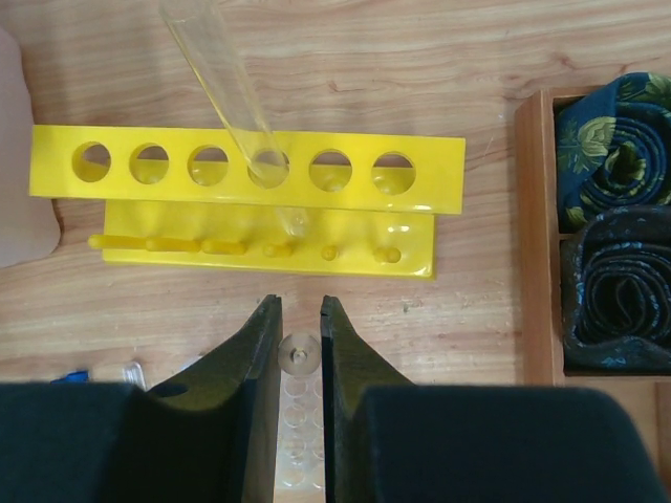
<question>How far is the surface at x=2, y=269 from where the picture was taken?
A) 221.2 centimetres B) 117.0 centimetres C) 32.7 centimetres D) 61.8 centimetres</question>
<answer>C</answer>
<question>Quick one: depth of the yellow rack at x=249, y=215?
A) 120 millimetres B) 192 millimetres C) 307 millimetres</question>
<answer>C</answer>
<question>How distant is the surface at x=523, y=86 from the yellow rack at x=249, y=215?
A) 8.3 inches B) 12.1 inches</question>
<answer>A</answer>
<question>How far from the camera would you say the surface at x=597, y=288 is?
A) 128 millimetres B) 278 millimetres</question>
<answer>B</answer>
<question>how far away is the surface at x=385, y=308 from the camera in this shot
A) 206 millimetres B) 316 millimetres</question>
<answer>B</answer>
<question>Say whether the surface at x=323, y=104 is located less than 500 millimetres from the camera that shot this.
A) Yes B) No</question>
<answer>A</answer>
